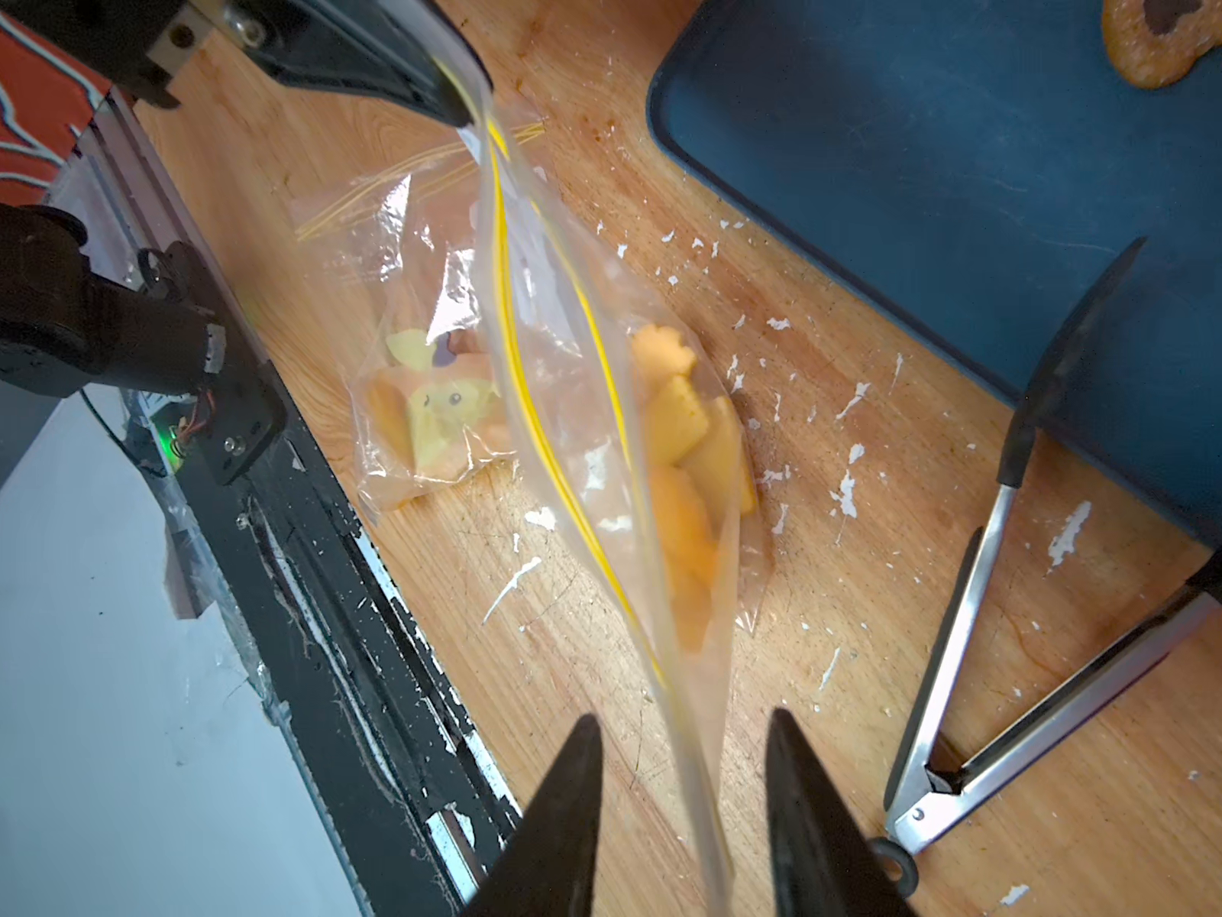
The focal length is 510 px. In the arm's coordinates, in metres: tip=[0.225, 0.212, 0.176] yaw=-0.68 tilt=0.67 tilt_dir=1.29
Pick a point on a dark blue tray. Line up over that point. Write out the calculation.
Dark blue tray: pixel (938, 141)
Going straight down, the gripper lands at: (787, 610)
Error right in the picture ~ 0.077 m
Error up in the picture ~ 0.207 m
Picture right, in the arm's axes = (cos(yaw), sin(yaw)) = (cos(-0.68), sin(-0.68)) = (0.778, -0.629)
Picture up, in the arm's axes = (-sin(yaw), cos(yaw)) = (0.629, 0.778)
Move = error right * picture right + error up * picture up = 0.077 * (0.778, -0.629) + 0.207 * (0.629, 0.778) = (0.190, 0.113) m
Target = tip + move = (0.225, 0.212) + (0.190, 0.113) = (0.415, 0.325) m
Distance to move = sqrt(0.190**2 + 0.113**2) = 0.221 m
Lined up already (within 0.02 m)? 0.221 >= 0.02, so no
